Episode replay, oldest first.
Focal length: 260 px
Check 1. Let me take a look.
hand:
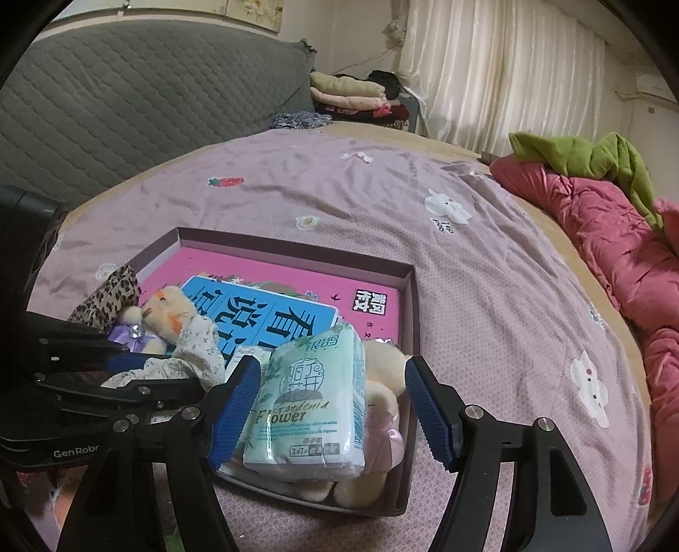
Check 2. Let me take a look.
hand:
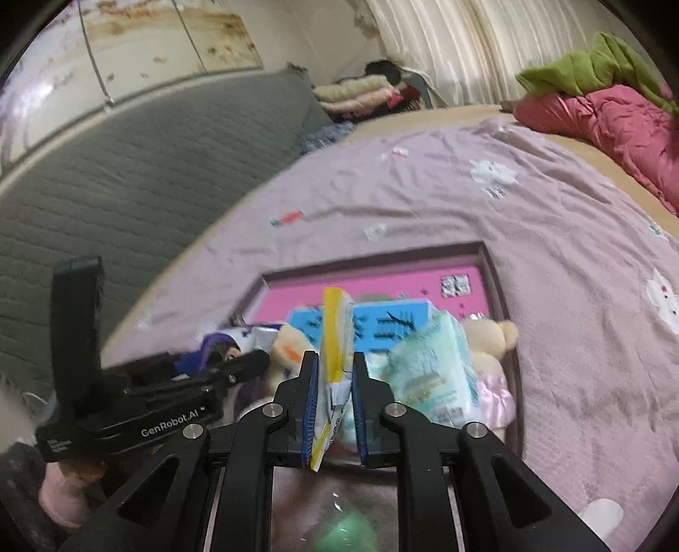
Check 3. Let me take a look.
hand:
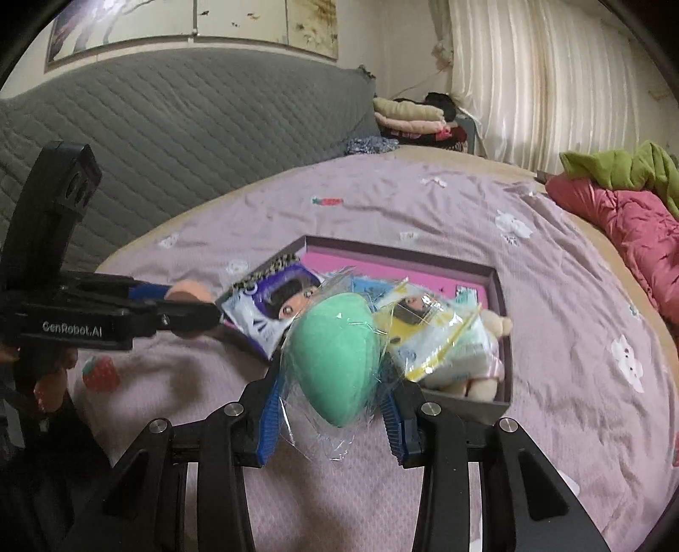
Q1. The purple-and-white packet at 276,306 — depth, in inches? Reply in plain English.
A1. Around 8.7 inches.

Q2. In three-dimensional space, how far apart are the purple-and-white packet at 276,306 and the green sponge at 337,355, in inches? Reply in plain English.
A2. Estimated: 5.2 inches.

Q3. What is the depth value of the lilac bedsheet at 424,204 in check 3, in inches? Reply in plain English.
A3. Approximately 22.1 inches.

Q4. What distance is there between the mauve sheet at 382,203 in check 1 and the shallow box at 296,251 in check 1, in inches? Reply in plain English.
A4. Around 8.3 inches, point to point.

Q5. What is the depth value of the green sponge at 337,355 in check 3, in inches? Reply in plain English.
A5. 3.9 inches, roughly.

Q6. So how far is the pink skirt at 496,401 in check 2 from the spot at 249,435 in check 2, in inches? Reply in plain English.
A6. Around 5.2 inches, point to point.

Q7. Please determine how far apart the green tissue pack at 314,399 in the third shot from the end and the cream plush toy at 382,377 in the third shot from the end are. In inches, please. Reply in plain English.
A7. I get 2.1 inches.

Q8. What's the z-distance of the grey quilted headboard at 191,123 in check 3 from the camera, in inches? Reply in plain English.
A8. About 22.3 inches.

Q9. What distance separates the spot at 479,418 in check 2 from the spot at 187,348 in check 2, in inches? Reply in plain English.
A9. Straight line: 14.6 inches.

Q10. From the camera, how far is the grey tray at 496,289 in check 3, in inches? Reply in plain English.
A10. 11.3 inches or so.

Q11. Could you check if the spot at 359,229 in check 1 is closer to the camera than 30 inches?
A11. Yes.

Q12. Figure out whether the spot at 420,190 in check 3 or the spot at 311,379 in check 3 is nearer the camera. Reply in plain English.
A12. The spot at 311,379 in check 3, by the look of it.

